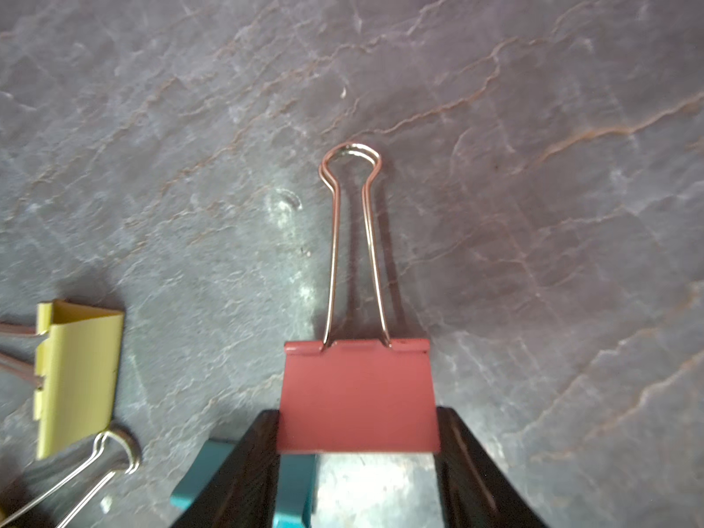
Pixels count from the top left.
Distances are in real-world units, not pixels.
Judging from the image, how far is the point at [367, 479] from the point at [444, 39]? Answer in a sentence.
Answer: The direct distance between the point at [367, 479] and the point at [444, 39] works out to 6.7 inches.
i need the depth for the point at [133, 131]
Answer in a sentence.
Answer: The camera sees the point at [133, 131] at a depth of 5.0 inches.
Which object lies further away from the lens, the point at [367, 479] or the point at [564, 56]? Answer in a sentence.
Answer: Out of the point at [367, 479] and the point at [564, 56], the one further from the camera is the point at [367, 479].
